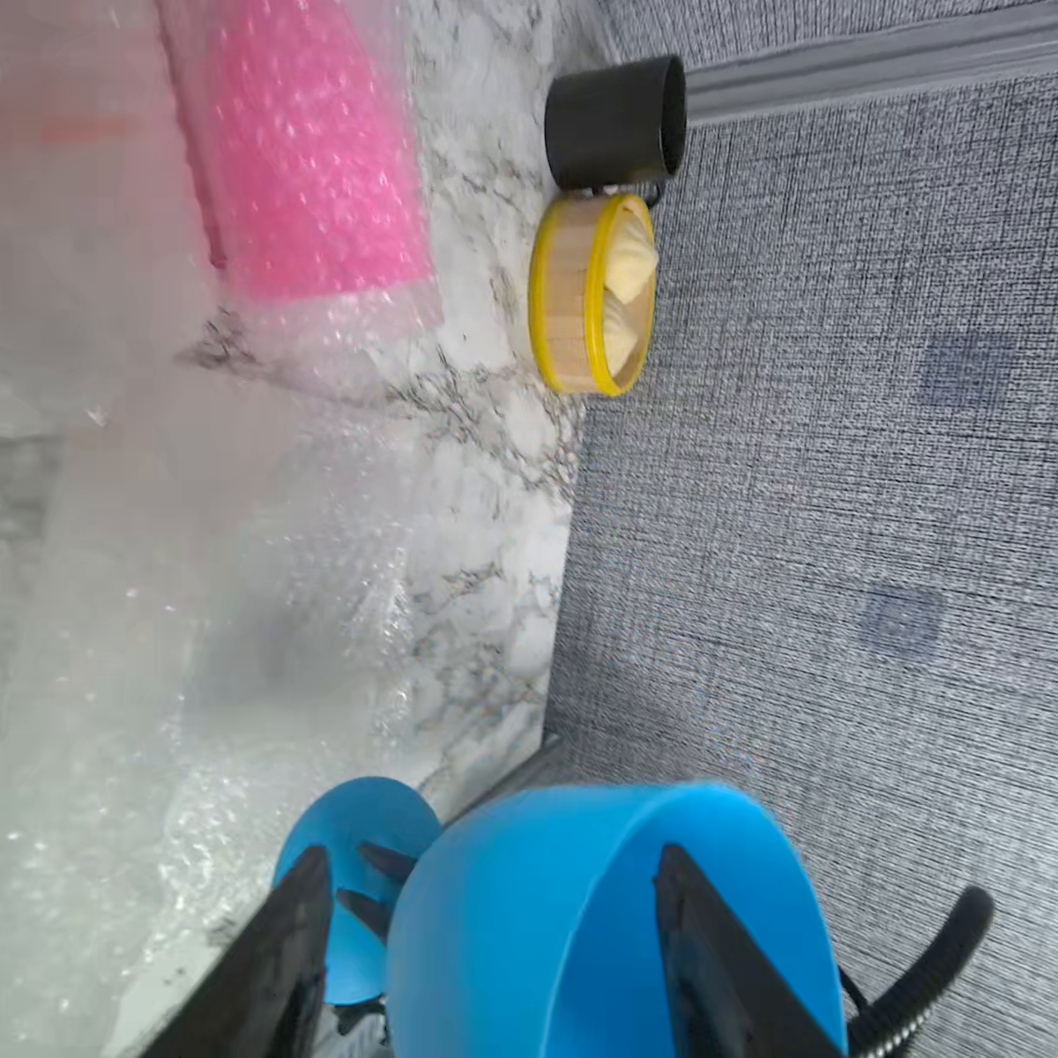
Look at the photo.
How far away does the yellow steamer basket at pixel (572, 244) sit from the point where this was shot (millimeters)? 477mm
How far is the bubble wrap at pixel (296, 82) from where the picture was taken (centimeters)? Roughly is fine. 20cm
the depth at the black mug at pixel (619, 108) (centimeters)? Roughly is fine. 45cm
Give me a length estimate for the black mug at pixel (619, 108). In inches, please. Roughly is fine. 5in
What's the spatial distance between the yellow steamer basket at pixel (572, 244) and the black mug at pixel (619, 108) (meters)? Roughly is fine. 0.10m
